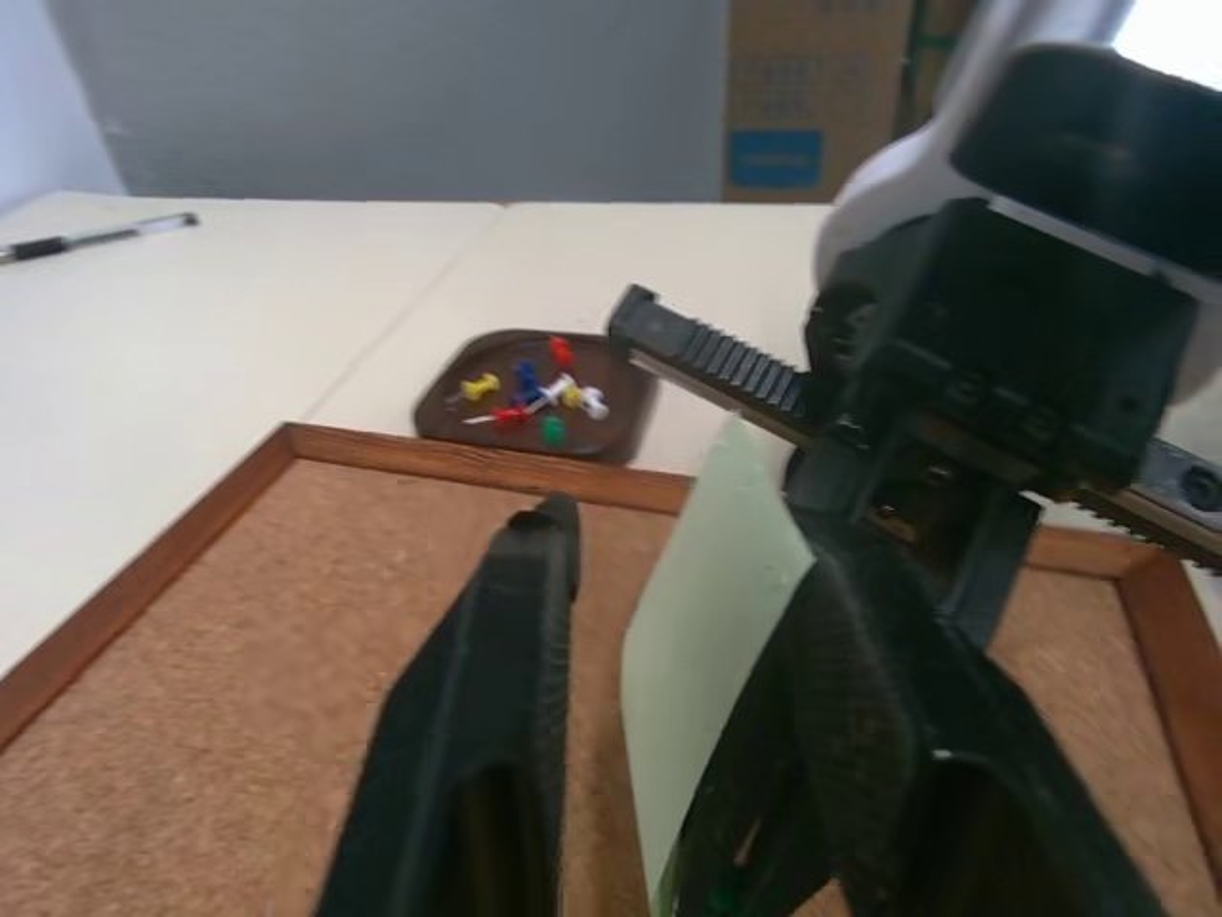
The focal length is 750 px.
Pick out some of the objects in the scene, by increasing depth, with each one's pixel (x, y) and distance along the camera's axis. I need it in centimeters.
1. cork board: [193, 740]; 18.1 cm
2. push pin: [550, 426]; 27.9 cm
3. push pin: [592, 404]; 28.9 cm
4. push pin: [554, 392]; 29.8 cm
5. brown tray: [629, 388]; 30.1 cm
6. push pin: [472, 390]; 30.3 cm
7. push pin: [527, 383]; 30.6 cm
8. push pin: [560, 348]; 32.5 cm
9. pen: [35, 249]; 51.1 cm

